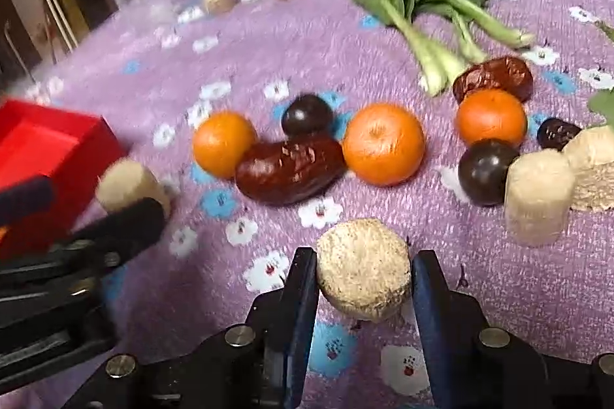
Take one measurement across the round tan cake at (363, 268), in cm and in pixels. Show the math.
Physical size ≈ 3.3 cm
Edge pixels: (360, 218), (367, 321)
Size in pixels = sqrt((367 - 360)^2 + (321 - 218)^2) = 103 px
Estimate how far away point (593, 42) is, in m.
0.249
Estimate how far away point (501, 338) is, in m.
0.073
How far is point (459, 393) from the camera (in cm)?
6.4
